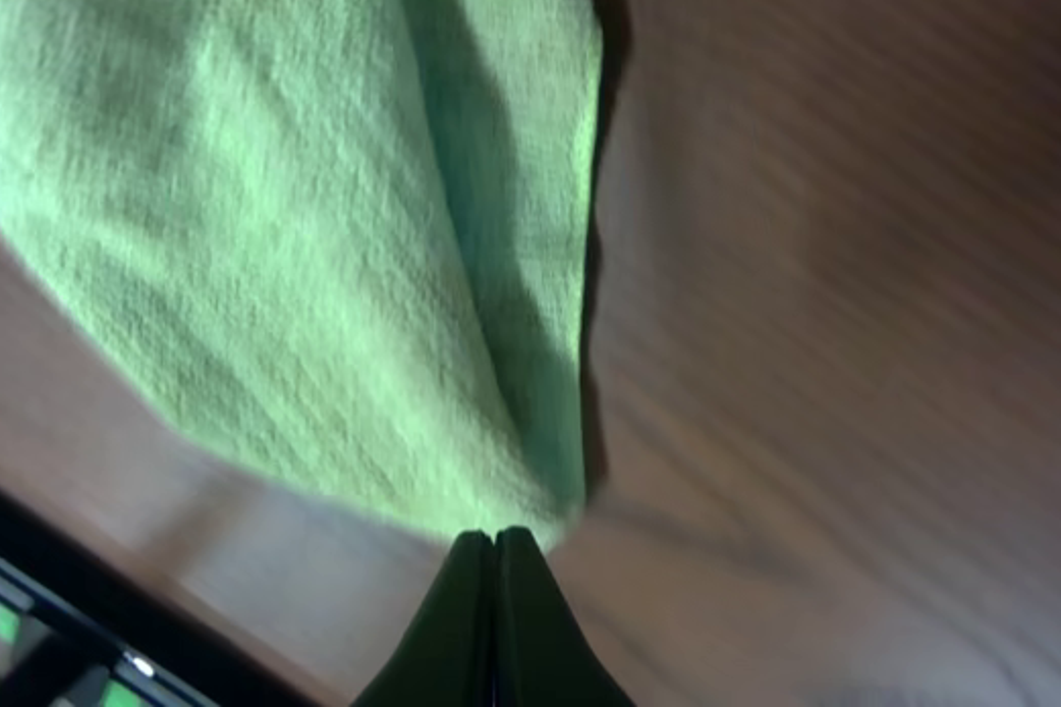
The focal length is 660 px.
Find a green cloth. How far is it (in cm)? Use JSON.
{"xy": [284, 147], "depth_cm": 13.8}
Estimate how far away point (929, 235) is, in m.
0.14
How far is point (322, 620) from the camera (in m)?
0.26
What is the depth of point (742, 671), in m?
0.21
